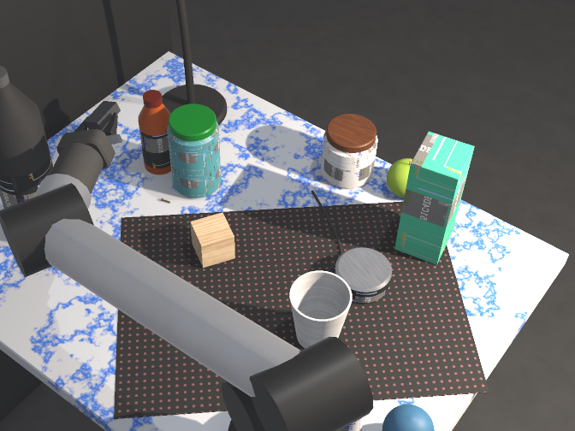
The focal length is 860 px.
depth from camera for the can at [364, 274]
about 128 centimeters
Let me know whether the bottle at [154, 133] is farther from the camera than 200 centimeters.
no
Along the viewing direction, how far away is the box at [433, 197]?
about 125 centimeters
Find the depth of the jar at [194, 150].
about 134 centimeters
